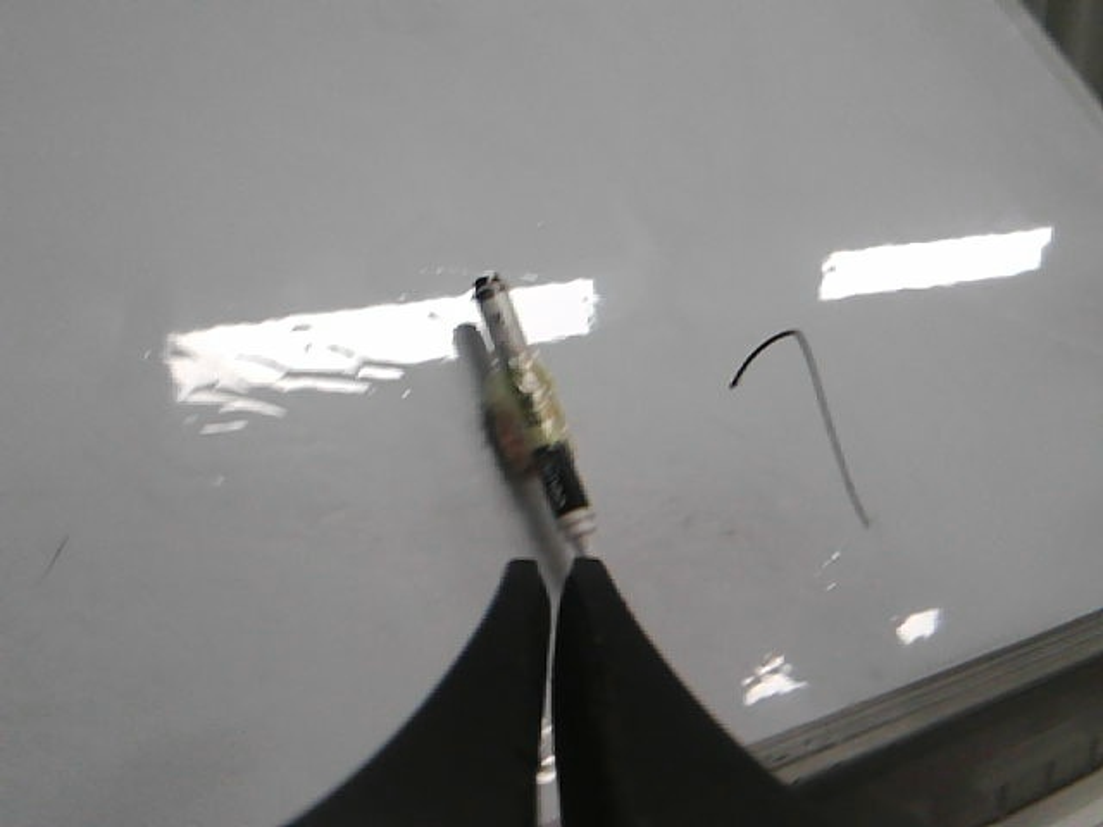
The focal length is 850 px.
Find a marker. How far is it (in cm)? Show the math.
Position in the image: (523, 404)
Edges: (496, 428), (559, 405)
Apparent size = sqrt((559 - 496)**2 + (428 - 405)**2) = 67 px
Physical size ~ 2.7 cm
Distance = focal length * physical size / apparent size = 850 * 2.7 / 67 = 34.3 cm
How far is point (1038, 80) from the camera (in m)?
0.599
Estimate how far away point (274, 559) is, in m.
0.293
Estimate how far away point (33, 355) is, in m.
0.297
